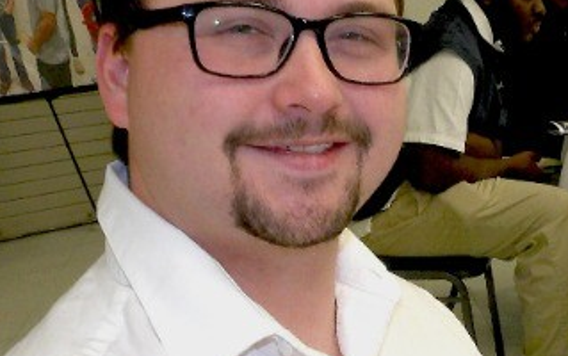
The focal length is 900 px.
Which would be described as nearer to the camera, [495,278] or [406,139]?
[406,139]

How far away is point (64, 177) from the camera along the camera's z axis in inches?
174

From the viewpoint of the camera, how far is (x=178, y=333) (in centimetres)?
72

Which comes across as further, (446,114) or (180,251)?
(446,114)

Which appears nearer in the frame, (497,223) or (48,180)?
(497,223)

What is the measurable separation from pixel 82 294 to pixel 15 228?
12.2 ft

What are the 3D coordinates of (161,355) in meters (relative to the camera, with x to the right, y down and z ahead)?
(-0.09, 0.14, 0.72)

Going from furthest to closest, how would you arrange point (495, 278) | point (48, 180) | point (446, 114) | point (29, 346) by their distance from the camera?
1. point (48, 180)
2. point (495, 278)
3. point (446, 114)
4. point (29, 346)

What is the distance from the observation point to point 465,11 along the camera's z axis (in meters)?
2.38

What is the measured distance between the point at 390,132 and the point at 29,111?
3.69 m

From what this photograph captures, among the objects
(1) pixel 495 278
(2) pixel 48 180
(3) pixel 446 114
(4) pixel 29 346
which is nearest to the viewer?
(4) pixel 29 346

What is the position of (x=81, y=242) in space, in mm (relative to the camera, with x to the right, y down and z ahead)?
(-920, 292, 4222)

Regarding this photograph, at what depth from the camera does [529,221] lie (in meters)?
2.33

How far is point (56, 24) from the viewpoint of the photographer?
317 cm

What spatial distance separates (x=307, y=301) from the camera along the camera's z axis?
33.7 inches

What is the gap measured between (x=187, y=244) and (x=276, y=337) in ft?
0.35

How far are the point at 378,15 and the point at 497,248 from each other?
169cm

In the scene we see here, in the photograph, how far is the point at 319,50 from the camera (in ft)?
2.41

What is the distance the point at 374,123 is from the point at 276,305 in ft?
0.63

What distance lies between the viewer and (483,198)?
2332 mm

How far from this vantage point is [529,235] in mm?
2347

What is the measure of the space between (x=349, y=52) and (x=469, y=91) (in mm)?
1551

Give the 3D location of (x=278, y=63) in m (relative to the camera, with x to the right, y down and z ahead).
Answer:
(0.00, -0.09, 0.73)
